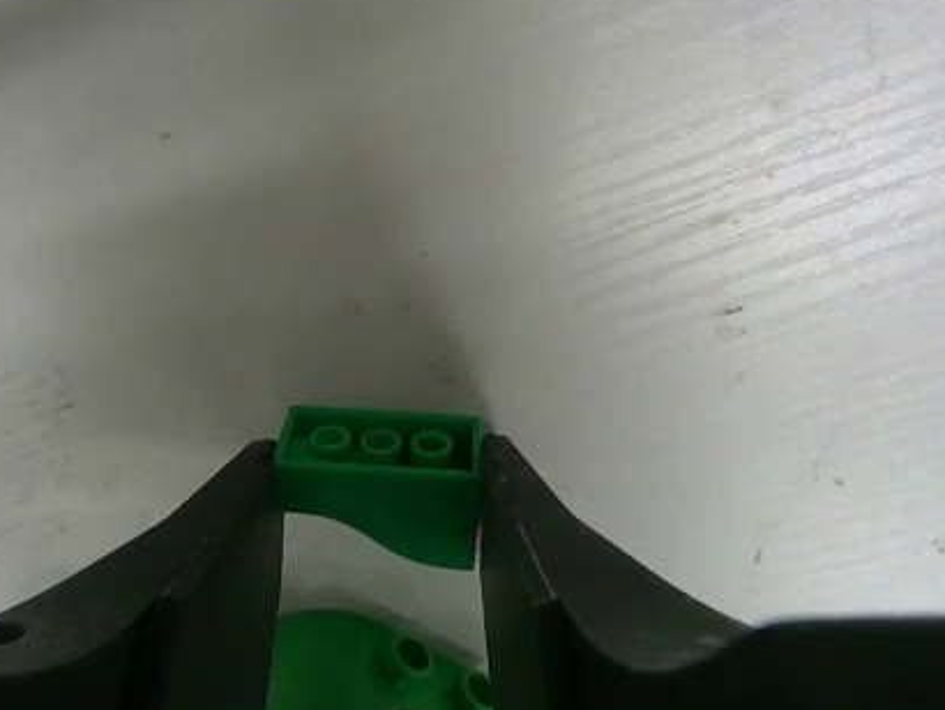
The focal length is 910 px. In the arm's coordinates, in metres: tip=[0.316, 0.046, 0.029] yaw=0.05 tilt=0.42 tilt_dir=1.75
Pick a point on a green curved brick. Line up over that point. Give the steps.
Green curved brick: pixel (397, 473)
Where the gripper would land: (383, 458)
Error right in the image: about 0.004 m
Error up in the image: about 0.007 m
Image right, in the arm's axes = (cos(yaw), sin(yaw)) = (cos(0.05), sin(0.05)) = (0.999, 0.050)
Image up, in the arm's axes = (-sin(yaw), cos(yaw)) = (-0.050, 0.999)
Move = error right * image right + error up * image up = 0.004 * (0.999, 0.050) + 0.007 * (-0.050, 0.999) = (0.004, 0.007) m
Target = tip + move = (0.316, 0.046) + (0.004, 0.007) = (0.320, 0.053) m
Distance to move = sqrt(0.004^2 + 0.007^2) = 0.008 m
Lined up before the move (within 0.02 m)? 0.008 < 0.02, so yes
